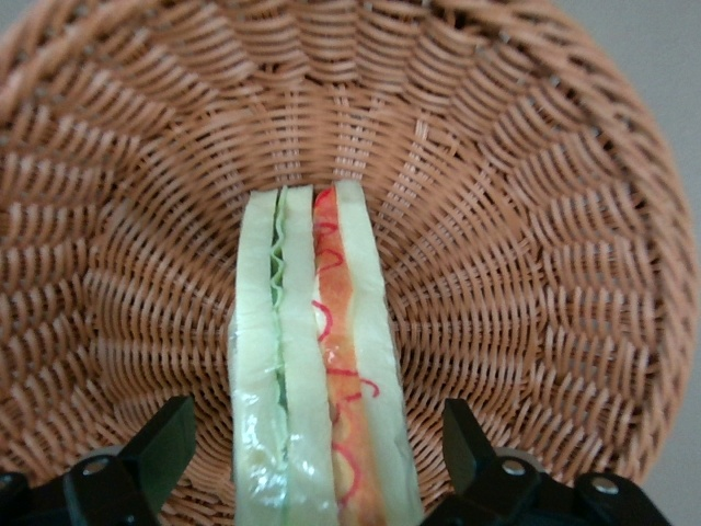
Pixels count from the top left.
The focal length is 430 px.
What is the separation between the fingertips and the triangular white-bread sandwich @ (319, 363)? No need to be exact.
around 4 centimeters
